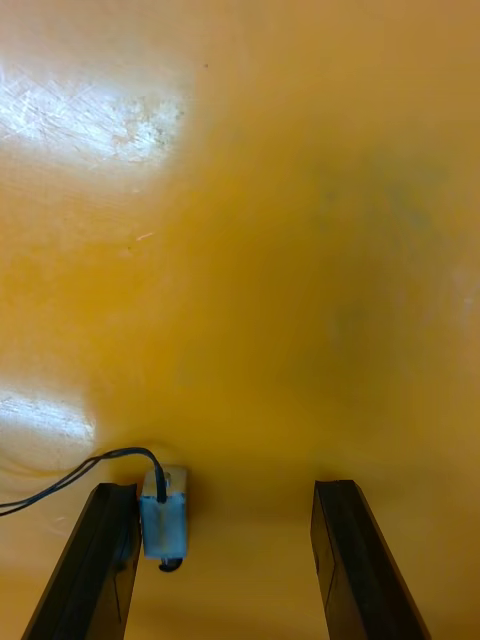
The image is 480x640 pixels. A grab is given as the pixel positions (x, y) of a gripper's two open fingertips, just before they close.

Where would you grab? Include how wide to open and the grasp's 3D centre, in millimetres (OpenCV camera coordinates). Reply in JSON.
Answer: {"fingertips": [[112, 528], [238, 501]], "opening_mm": 35, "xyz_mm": [-15, 54, 104]}

